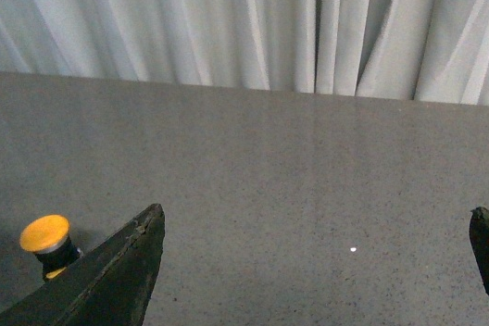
In the tool frame, what's the up-or-down component of the offset to the domed yellow cap at pixel (47, 231) from the tool axis?
(A) 15.9 centimetres up
(B) 15.9 centimetres down
Answer: B
Tell me whether the domed yellow cap at pixel (47, 231) sits left of the fingers.
(A) No
(B) Yes
Answer: B
Robot, how far forward along the tool axis is the domed yellow cap at pixel (47, 231) from your fingertips?
(A) 15.3 centimetres
(B) 7.0 centimetres
(C) 33.4 centimetres
Answer: A
